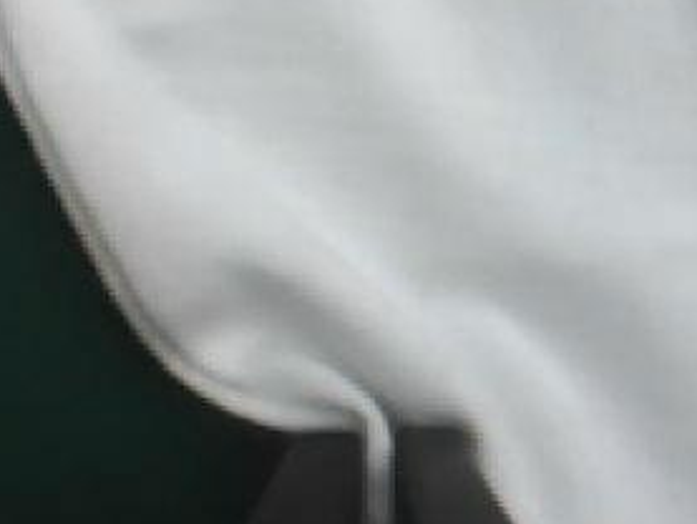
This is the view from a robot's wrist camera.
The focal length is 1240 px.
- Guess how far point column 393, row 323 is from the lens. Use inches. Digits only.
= 4.5
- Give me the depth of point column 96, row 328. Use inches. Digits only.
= 4.3
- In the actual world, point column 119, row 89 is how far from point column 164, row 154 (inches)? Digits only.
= 0.3
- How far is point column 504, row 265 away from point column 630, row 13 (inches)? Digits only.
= 1.1
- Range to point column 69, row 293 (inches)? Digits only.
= 4.3
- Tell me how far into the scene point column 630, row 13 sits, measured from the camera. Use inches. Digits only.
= 4.6
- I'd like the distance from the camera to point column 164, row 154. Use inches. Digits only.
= 4.2
